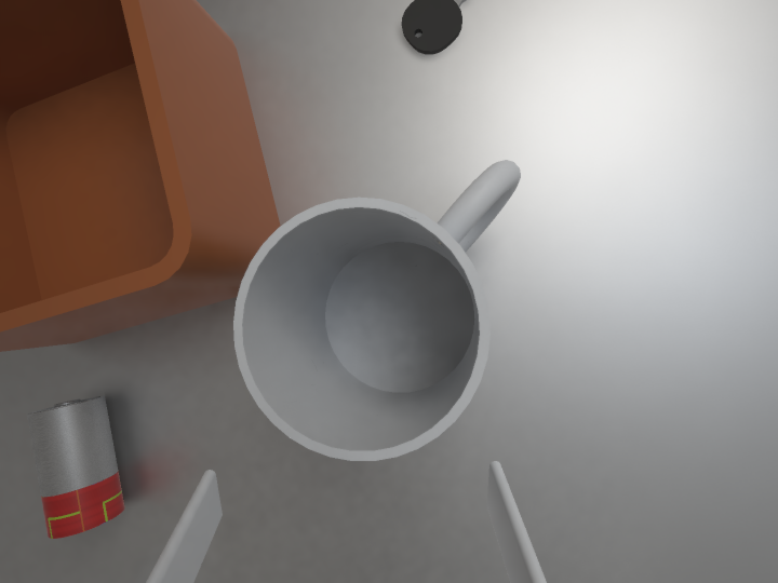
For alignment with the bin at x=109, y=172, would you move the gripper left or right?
left

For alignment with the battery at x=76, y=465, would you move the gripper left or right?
left

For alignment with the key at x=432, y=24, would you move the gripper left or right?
right

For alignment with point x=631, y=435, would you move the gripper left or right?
right

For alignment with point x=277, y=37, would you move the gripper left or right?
left

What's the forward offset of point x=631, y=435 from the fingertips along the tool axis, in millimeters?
50 millimeters

